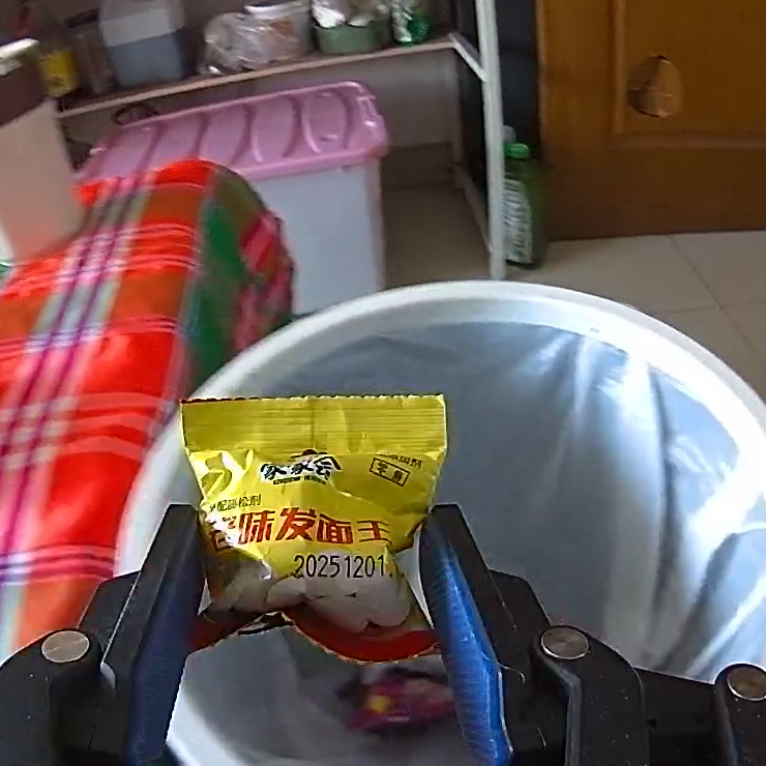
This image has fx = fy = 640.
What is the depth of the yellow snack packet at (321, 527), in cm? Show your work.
Real size ~ 3.8 cm
Endpoints: (206, 527), (417, 527)
Size in the image = 417 - 206 = 211 px
Distance = focal length * real size / size in the image = 640 * 3.8 / 211 = 11.5 cm
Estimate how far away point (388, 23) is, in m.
1.076
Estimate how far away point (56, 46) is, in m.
1.109
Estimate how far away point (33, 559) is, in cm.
21.0
